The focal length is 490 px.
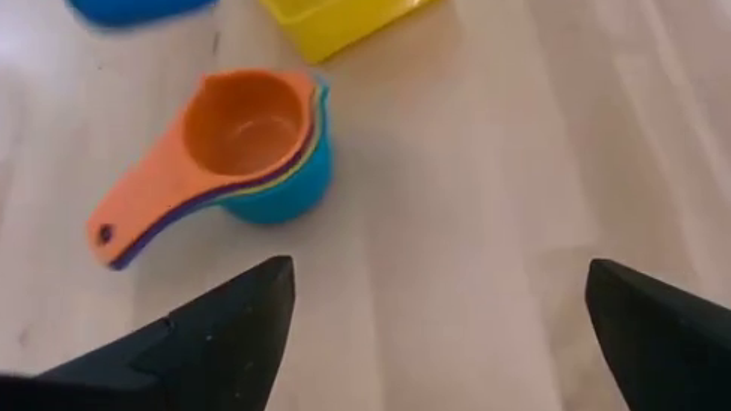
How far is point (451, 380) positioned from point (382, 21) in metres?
0.25

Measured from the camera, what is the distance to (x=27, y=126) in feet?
1.18

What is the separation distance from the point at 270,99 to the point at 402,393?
0.603 ft

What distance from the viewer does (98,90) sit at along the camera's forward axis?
0.37 m

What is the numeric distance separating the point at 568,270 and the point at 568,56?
0.527 feet

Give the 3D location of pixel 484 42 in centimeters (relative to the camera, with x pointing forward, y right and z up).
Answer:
(35.0, 8.8, 12.0)

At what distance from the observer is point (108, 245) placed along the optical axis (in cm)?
25.5

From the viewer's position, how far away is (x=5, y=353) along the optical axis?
0.29 meters

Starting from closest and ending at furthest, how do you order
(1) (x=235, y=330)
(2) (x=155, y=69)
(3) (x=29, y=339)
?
(1) (x=235, y=330)
(3) (x=29, y=339)
(2) (x=155, y=69)

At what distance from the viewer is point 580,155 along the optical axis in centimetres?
30.6

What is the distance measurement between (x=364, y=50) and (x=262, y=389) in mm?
305

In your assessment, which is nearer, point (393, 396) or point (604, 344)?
point (604, 344)

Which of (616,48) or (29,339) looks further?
(616,48)

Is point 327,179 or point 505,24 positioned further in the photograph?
point 505,24

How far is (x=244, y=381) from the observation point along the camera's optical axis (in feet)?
0.28

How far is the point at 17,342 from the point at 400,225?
23.5 cm

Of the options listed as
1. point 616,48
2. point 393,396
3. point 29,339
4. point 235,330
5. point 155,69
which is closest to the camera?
point 235,330

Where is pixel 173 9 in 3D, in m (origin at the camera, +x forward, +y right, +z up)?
(0.205, -0.079, 0.081)

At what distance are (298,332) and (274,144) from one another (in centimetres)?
11.2

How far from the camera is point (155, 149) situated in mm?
265

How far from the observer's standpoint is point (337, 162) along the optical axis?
0.32 m

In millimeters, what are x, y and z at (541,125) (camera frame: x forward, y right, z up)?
(318, 119, 54)

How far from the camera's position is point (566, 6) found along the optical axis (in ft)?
1.17
